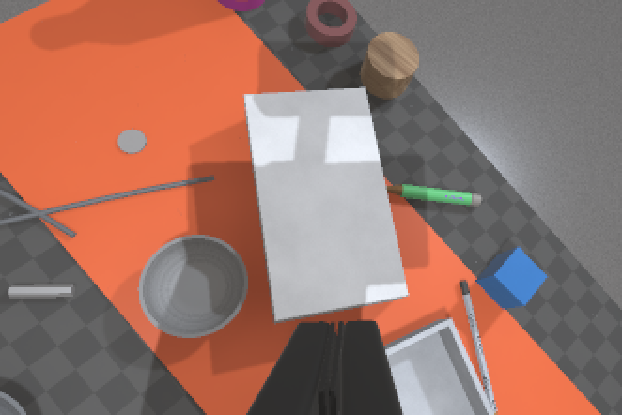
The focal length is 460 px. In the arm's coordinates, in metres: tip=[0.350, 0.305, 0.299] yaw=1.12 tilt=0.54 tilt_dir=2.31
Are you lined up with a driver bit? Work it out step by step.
Driver bit: at (40, 292)
Where the gripper would land: (290, 345)
Error right in the image ≈ -0.190 m
Error up in the image ≈ 0.044 m
Image right, in the arm's axes = (cos(yaw), sin(yaw)) = (cos(1.12), sin(1.12)) = (0.436, 0.900)
Image up, in the arm's axes = (-sin(yaw), cos(yaw)) = (-0.900, 0.436)
Move = error right × image right + error up × image up = -0.190 × (0.436, 0.900) + 0.044 × (-0.900, 0.436) = (-0.122, -0.152) m
New position = tip + move = (0.350, 0.305) + (-0.122, -0.152) = (0.228, 0.153) m
Length of the move = √((-0.122)² + (-0.152)²) = 0.195 m
Lined up (within 0.02 m)? 0.195 ≥ 0.02, so no
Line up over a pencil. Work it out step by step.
Pencil: at (478, 346)
Where the gripper would land: (290, 345)
Error right in the image ≈ 0.169 m
Error up in the image ≈ -0.005 m
Image right, in the arm's axes = (cos(yaw), sin(yaw)) = (cos(1.12), sin(1.12)) = (0.436, 0.900)
Image up, in the arm's axes = (-sin(yaw), cos(yaw)) = (-0.900, 0.436)
Move = error right × image right + error up × image up = 0.169 × (0.436, 0.900) + (-0.005) × (-0.900, 0.436) = (0.078, 0.150) m
New position = tip + move = (0.350, 0.305) + (0.078, 0.150) = (0.428, 0.455) m
Length of the move = √(0.078² + 0.150²) = 0.169 m
Lined up already (within 0.02 m)? 0.169 ≥ 0.02, so no
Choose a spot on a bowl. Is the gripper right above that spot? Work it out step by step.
Bowl: at (192, 286)
Where the gripper would land: (290, 345)
Error right in the image ≈ -0.082 m
Error up in the image ≈ 0.049 m
Image right, in the arm's axes = (cos(yaw), sin(yaw)) = (cos(1.12), sin(1.12)) = (0.436, 0.900)
Image up, in the arm's axes = (-sin(yaw), cos(yaw)) = (-0.900, 0.436)
Move = error right × image right + error up × image up = -0.082 × (0.436, 0.900) + 0.049 × (-0.900, 0.436) = (-0.080, -0.052) m
New position = tip + move = (0.350, 0.305) + (-0.080, -0.052) = (0.270, 0.253) m
Length of the move = √((-0.080)² + (-0.052)²) = 0.095 m
Lined up (within 0.02 m)? 0.095 ≥ 0.02, so no
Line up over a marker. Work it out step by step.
Marker: at (435, 194)
Where the gripper would land: (290, 345)
Error right in the image ≈ 0.133 m
Error up in the image ≈ 0.138 m
Image right, in the arm's axes = (cos(yaw), sin(yaw)) = (cos(1.12), sin(1.12)) = (0.436, 0.900)
Image up, in the arm's axes = (-sin(yaw), cos(yaw)) = (-0.900, 0.436)
Move = error right × image right + error up × image up = 0.133 × (0.436, 0.900) + 0.138 × (-0.900, 0.436) = (-0.066, 0.180) m
New position = tip + move = (0.350, 0.305) + (-0.066, 0.180) = (0.284, 0.485) m
Length of the move = √((-0.066)² + 0.180²) = 0.192 m
Lined up already (within 0.02 m)? 0.192 ≥ 0.02, so no
